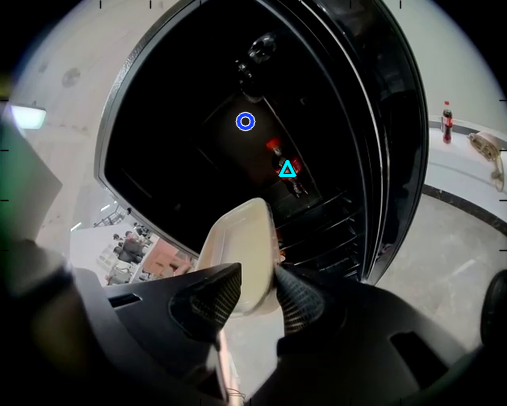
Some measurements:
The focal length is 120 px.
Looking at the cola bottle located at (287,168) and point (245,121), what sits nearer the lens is the cola bottle located at (287,168).
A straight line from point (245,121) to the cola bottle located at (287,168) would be 246 millimeters long.
